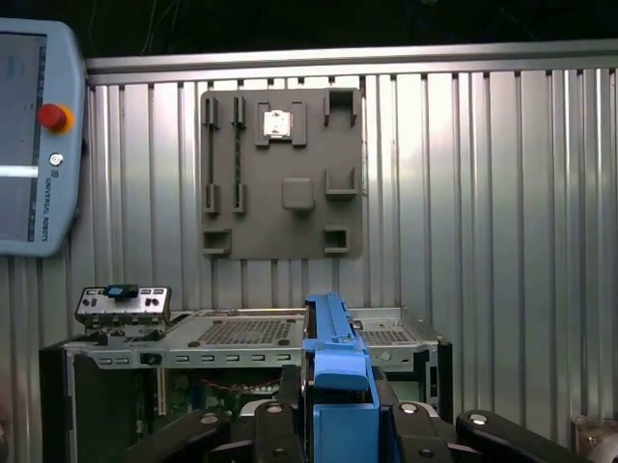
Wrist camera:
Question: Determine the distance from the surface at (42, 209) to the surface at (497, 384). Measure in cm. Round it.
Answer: I get 62 cm.

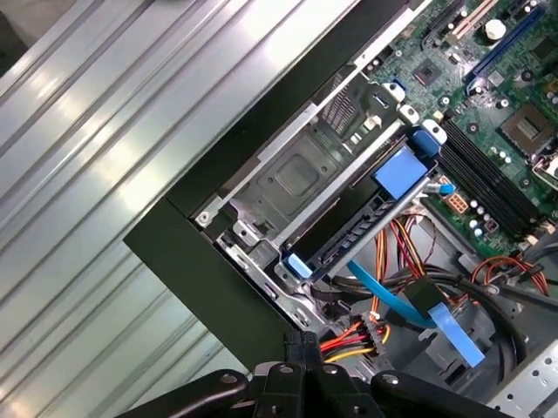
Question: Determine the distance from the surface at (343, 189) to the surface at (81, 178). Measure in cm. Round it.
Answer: I get 30 cm.

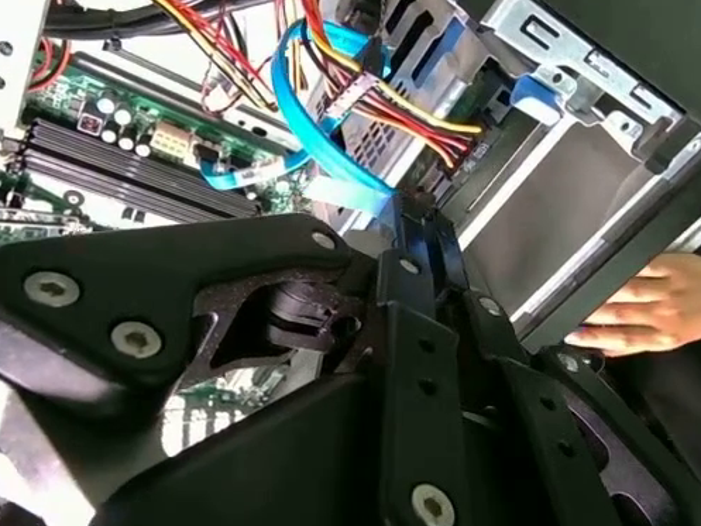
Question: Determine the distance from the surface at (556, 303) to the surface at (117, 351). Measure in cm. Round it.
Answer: I get 19 cm.

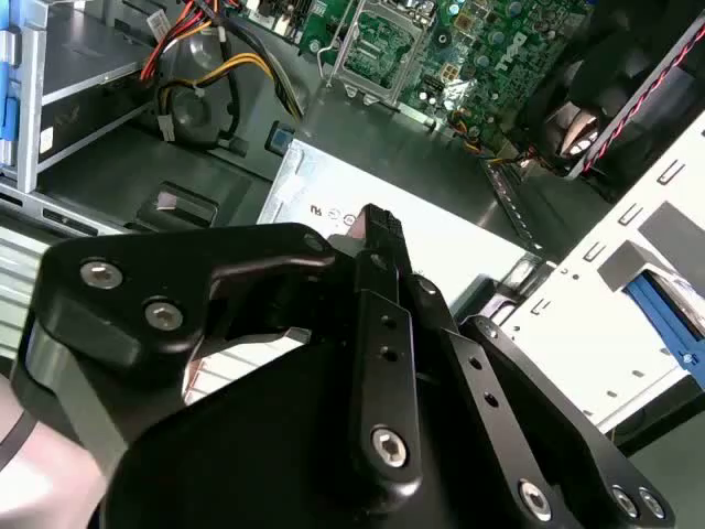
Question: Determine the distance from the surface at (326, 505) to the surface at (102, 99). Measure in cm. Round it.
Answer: I get 27 cm.

